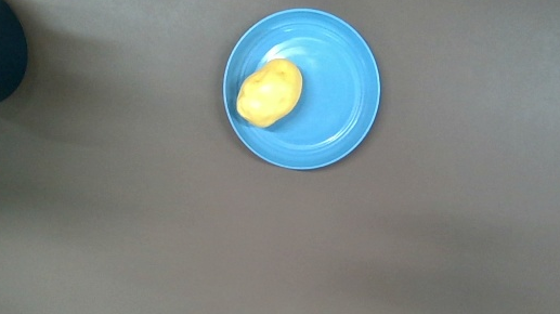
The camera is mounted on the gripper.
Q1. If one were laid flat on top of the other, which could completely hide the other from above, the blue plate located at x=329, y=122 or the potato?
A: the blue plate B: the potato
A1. A

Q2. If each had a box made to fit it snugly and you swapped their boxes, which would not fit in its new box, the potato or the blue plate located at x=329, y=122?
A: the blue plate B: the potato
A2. A

